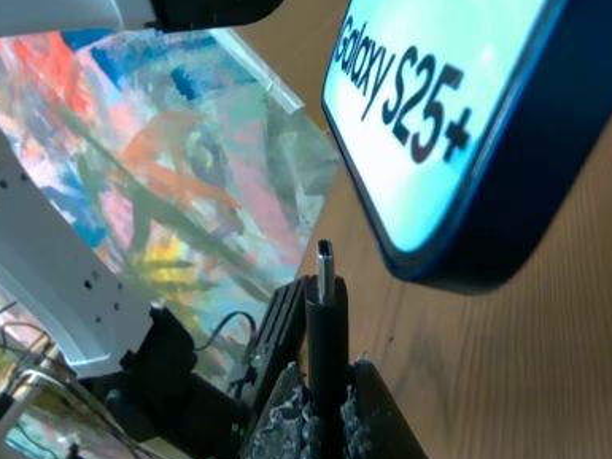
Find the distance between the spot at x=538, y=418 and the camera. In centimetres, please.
It's about 30.2 cm away.
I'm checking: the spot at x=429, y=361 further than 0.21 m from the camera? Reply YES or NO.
YES
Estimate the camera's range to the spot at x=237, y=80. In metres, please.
Looks like 0.903 m.
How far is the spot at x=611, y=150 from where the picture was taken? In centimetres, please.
The camera is 41.0 cm from the spot at x=611, y=150.
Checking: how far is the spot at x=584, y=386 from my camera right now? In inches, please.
11.6 in, roughly.
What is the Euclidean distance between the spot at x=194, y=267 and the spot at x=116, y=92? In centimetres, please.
It comes to 47.0 cm.
